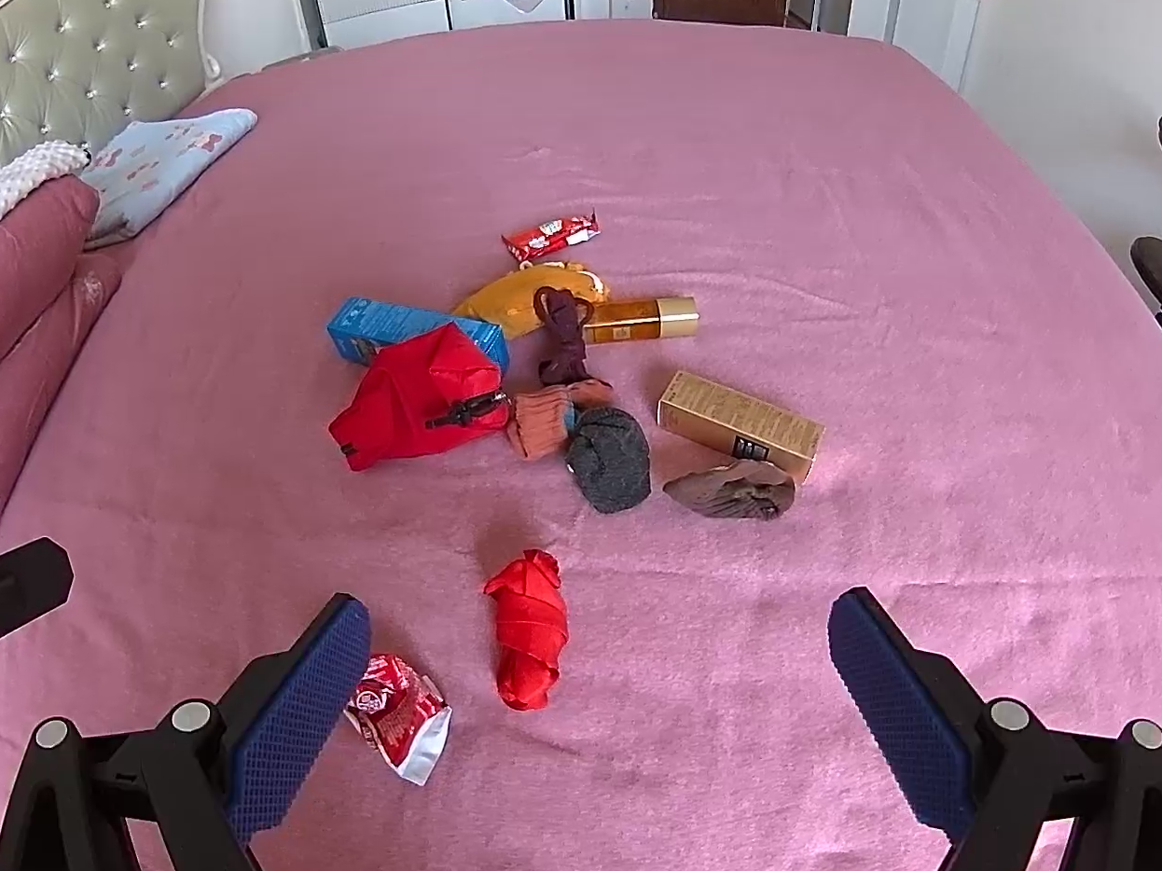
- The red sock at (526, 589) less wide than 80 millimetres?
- Yes.
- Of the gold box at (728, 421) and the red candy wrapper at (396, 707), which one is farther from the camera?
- The gold box is further.
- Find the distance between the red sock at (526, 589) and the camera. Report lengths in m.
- 0.336 metres, roughly.
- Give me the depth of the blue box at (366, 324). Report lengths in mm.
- It's about 485 millimetres away.
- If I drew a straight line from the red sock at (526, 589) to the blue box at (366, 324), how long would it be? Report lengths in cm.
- It's about 29.6 centimetres.
